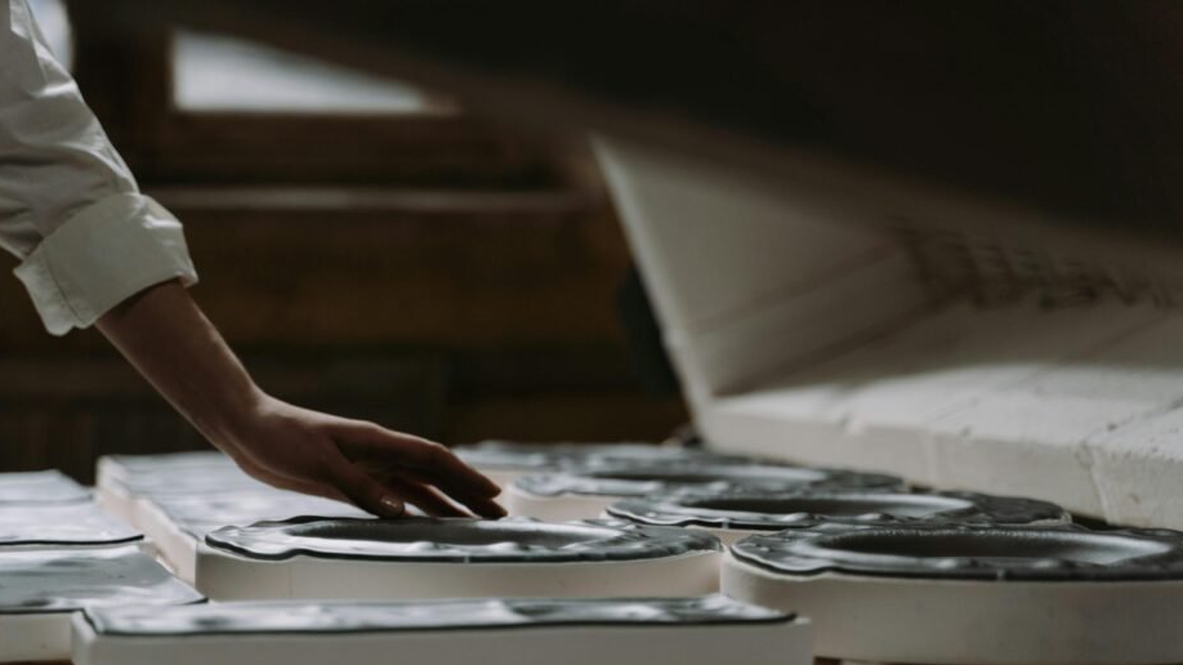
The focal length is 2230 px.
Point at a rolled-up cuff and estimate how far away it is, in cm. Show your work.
Pixel: (103, 260)
Edge pixels: (31, 295), (179, 223)
Size in the image = sqrt((179 - 31)**2 + (295 - 223)**2) = 165 px
Real size ~ 10.7 cm
Depth = focal length * real size / size in the image = 2230 * 10.7 / 165 = 144.6 cm
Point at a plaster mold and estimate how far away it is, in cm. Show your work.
Pixel: (432, 643)
Edge pixels: (74, 654), (807, 638)
Size in the image = sqrt((807 - 74)**2 + (654 - 638)**2) = 733 px
Real size ~ 38.7 cm
Depth = focal length * real size / size in the image = 2230 * 38.7 / 733 = 117.7 cm
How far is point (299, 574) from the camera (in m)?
1.325
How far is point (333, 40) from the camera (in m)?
0.672
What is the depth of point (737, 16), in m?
0.683
